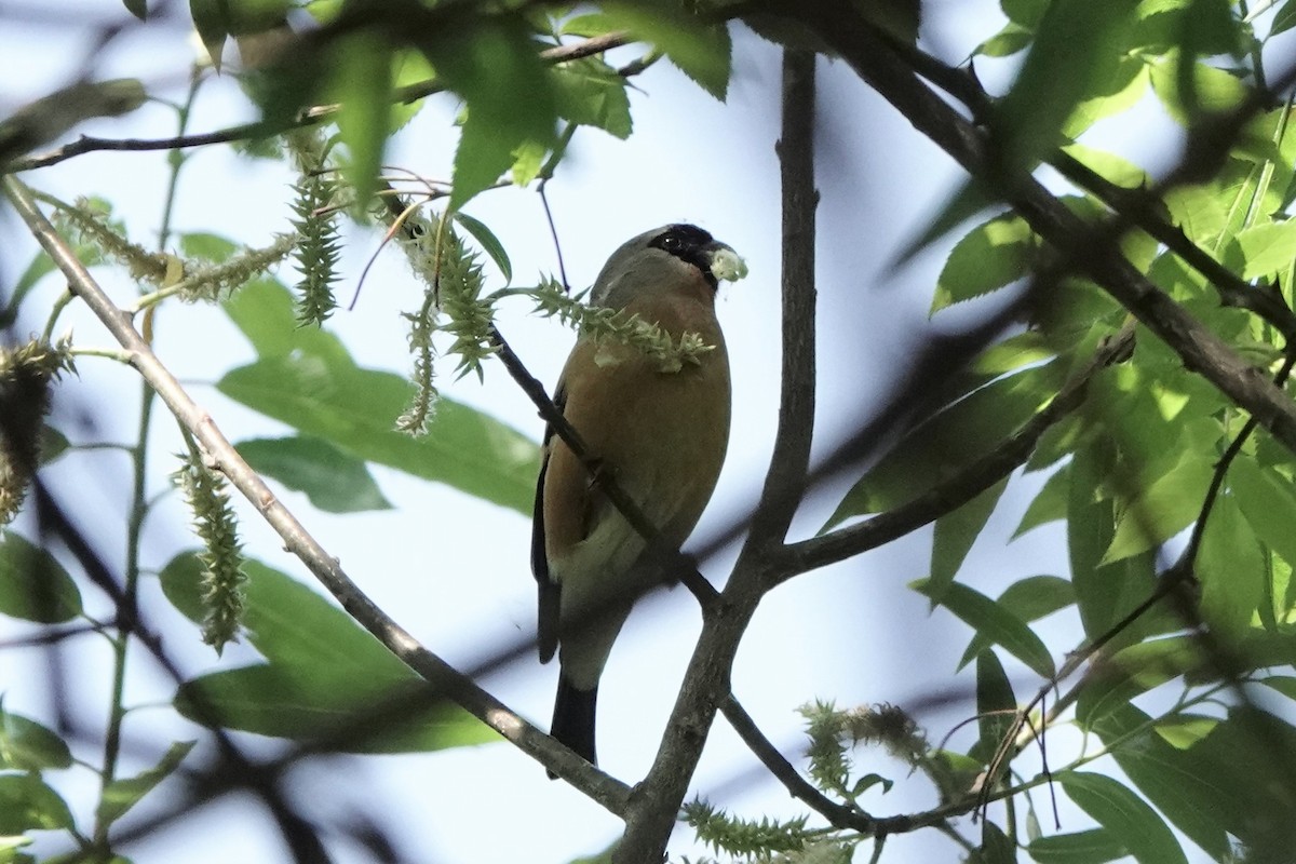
Grasp planning: width of the bird at (633, 449)? Roughly is fine.
Answer: 4 centimetres
Along whichever side is longest, how long is the bird at (633, 449)? Roughly is fine.
Answer: 14 centimetres
How far into the scene is the bird at (633, 449), counting from the camera? Roughly is fine.
Answer: 51 centimetres
